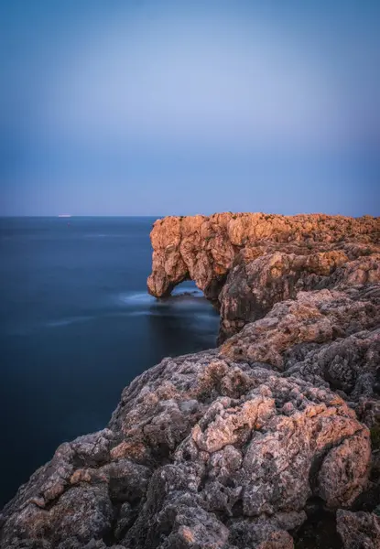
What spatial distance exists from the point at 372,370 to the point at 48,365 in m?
28.3

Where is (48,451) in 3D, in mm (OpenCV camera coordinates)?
(-7702, 9615, 22484)

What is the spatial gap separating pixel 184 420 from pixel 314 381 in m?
3.49

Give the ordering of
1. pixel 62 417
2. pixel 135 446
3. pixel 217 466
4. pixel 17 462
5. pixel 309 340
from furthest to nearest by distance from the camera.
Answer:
pixel 62 417
pixel 17 462
pixel 309 340
pixel 135 446
pixel 217 466

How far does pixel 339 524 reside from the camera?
247 inches

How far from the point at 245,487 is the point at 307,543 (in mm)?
1194

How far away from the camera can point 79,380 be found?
99.3 feet

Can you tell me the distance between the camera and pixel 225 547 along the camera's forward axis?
5.71 metres

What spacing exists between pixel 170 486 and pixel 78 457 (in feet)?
8.08

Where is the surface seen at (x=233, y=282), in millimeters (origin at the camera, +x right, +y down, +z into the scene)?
(3132, 566, 30156)

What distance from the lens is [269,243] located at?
34688 mm

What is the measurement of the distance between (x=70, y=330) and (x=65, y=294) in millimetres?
16904

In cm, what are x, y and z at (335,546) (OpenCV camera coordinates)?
(220, 412, 627)

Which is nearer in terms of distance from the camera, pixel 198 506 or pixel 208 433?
pixel 198 506

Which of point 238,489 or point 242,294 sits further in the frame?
point 242,294

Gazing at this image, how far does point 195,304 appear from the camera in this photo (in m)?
51.4

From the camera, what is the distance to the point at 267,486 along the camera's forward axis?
6.93m

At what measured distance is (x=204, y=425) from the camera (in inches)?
318

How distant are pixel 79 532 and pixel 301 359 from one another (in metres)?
7.56

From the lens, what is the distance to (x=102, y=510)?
23.4ft

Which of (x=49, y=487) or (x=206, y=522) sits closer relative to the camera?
(x=206, y=522)

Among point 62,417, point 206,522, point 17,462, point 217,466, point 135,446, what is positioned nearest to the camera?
point 206,522

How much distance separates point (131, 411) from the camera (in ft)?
31.7
